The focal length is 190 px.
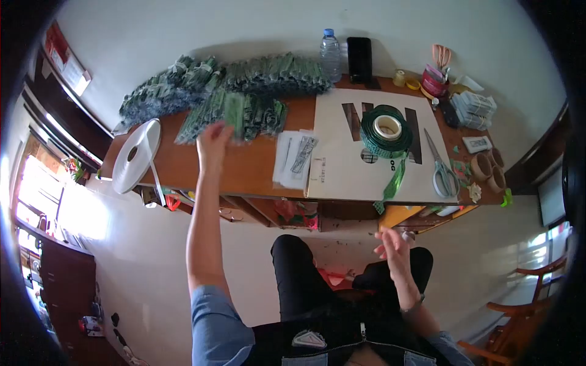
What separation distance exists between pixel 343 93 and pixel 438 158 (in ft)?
1.16

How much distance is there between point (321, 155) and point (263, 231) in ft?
2.76

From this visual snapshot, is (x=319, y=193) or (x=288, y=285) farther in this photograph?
(x=288, y=285)

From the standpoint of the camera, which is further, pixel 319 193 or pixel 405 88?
pixel 405 88

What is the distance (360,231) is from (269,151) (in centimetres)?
86.6

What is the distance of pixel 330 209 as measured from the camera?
1.10m

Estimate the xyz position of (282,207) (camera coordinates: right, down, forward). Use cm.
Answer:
(-4.7, 13.9, 90.8)

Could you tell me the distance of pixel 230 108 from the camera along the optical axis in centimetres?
40.8

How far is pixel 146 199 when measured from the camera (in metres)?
1.01

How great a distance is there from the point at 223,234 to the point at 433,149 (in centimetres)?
106.9

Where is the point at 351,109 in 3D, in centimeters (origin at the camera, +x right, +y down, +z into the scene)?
(17.6, -20.4, 50.9)

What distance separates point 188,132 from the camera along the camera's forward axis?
53.0 cm

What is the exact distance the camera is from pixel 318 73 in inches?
20.61

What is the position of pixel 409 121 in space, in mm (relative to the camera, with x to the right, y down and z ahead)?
(350, -171, 461)

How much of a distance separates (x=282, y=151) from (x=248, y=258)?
29.92 inches

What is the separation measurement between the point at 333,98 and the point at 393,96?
209 millimetres

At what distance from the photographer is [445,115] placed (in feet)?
1.47

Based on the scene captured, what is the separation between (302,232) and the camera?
111.4cm

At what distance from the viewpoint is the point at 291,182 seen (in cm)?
44.4

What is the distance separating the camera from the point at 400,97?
509mm
